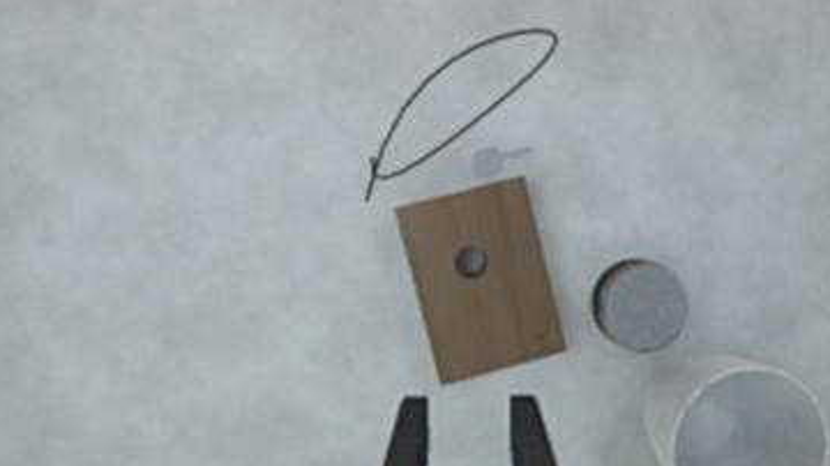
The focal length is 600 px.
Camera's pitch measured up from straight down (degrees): 3
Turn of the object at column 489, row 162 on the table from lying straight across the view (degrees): 17
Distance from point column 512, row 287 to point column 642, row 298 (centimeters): 12
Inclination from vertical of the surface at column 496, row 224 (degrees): 90
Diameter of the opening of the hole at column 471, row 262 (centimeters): 3
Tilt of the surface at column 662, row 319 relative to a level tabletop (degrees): 0
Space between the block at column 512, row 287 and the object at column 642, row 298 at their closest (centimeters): 4
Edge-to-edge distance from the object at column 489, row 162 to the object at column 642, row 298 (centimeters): 13
